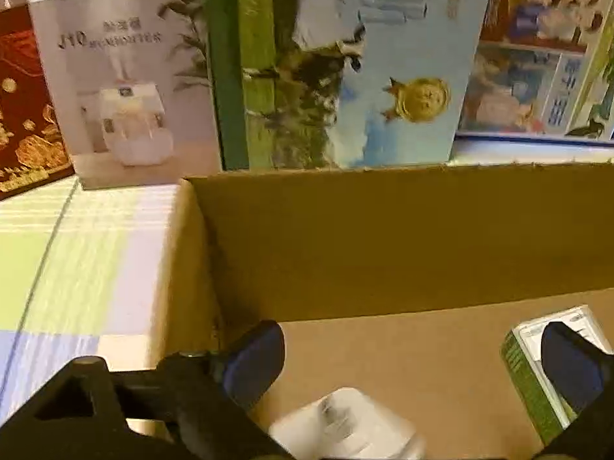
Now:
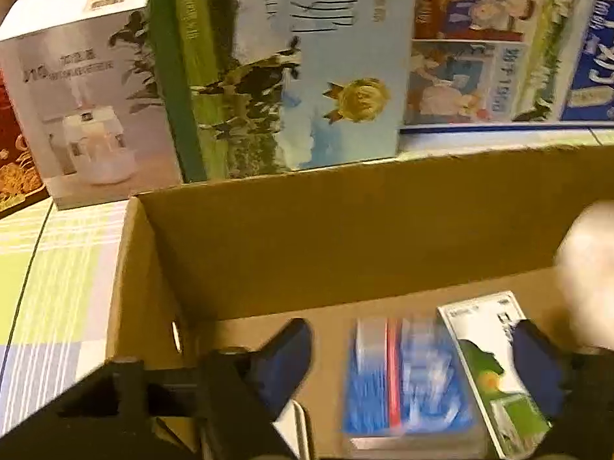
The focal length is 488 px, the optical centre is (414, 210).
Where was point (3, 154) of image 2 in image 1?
[28, 125]
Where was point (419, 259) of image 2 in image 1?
[481, 272]
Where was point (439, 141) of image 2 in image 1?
[494, 150]
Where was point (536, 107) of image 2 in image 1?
[590, 123]
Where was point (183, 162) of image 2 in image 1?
[225, 150]
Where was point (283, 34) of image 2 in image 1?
[349, 22]
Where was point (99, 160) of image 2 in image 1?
[134, 140]
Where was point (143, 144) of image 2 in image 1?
[183, 126]
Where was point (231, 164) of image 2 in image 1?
[276, 157]
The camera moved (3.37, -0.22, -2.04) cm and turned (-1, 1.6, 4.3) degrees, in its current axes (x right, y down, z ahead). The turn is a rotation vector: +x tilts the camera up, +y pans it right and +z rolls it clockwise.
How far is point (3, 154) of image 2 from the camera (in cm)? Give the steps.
Match in image 1: (28, 125)
Lens distortion: too large to triangulate
Depth by eye ≈ 31.8 cm
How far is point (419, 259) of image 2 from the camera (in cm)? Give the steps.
Match in image 1: (481, 272)
Lens distortion: small
Corrected for the turn = (481, 272) rotated by (1, -1.6, -4.3) degrees = (471, 259)
Parallax in x = 471 − 419 = 52 px
Pixels from centre = 471 − 414 = 57 px
Depth = (focal length × move right − pixels from centre × move ahead) ÷ parallax = (488 × 3.37 − 57 × (-2.04)) ÷ 52 = (1644.56 − (-116.28)) ÷ 52 = 1760.84 ÷ 52 = 33.9 cm
